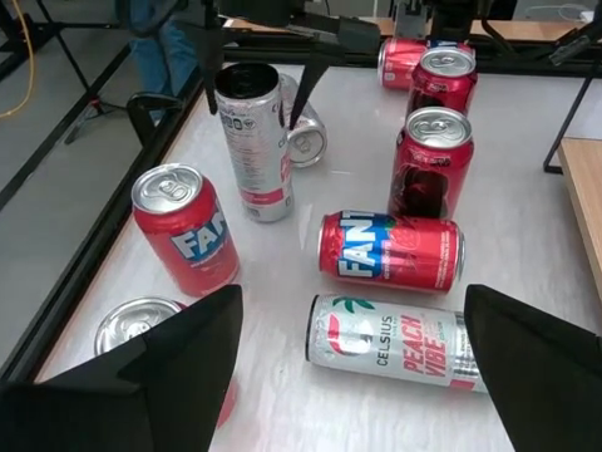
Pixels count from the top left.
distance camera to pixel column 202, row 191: 31 cm
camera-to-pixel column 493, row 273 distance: 38 cm
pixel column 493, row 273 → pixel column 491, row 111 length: 26 cm
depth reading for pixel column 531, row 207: 43 cm
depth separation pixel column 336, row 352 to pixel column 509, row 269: 8 cm
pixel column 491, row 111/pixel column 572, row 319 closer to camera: Pixel column 572, row 319
